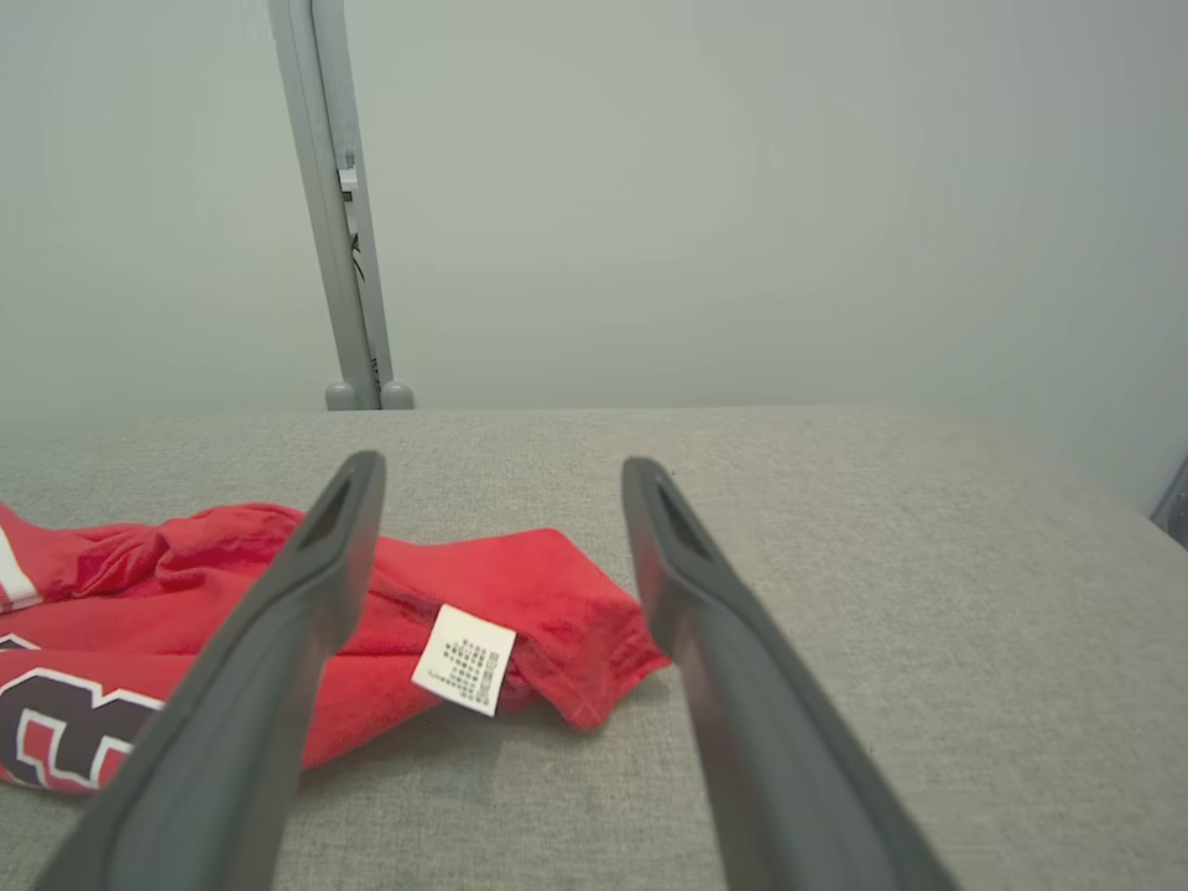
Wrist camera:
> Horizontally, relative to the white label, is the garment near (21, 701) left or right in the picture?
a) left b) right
a)
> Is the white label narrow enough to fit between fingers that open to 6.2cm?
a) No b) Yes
b)
